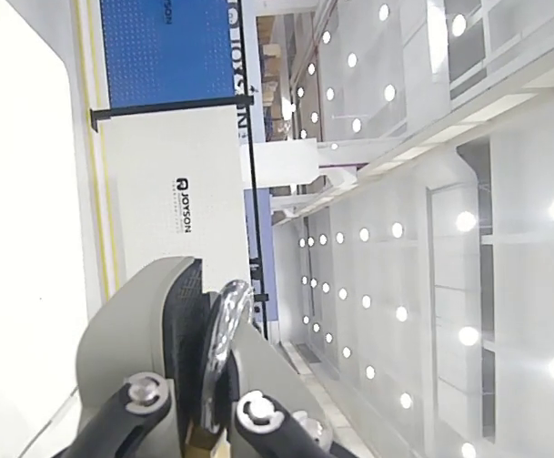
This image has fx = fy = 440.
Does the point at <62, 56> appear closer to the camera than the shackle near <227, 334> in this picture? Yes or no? no
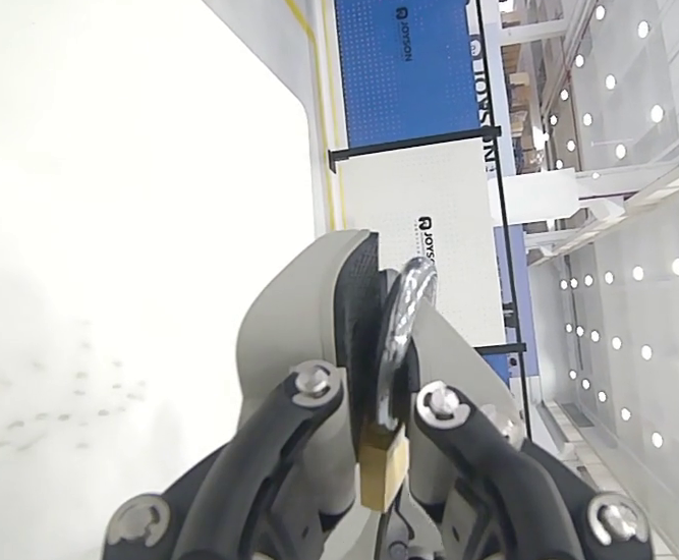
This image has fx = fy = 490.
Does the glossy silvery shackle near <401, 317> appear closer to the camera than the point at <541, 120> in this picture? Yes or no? yes
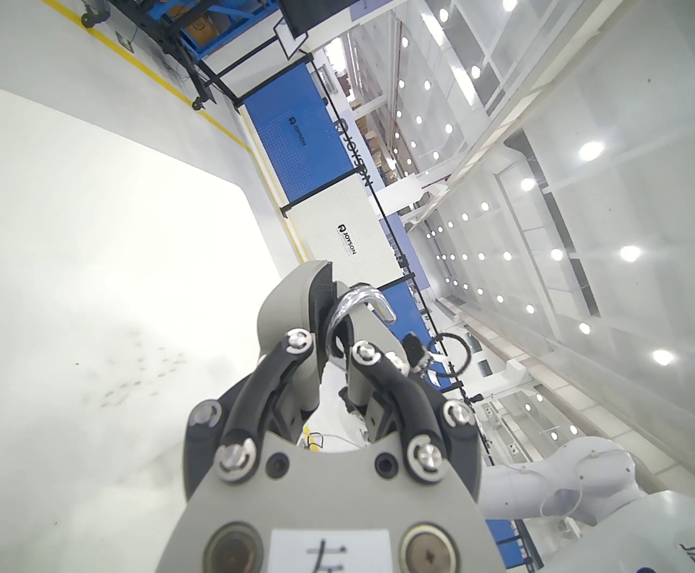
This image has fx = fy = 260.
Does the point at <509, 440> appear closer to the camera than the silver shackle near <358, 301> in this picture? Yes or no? no
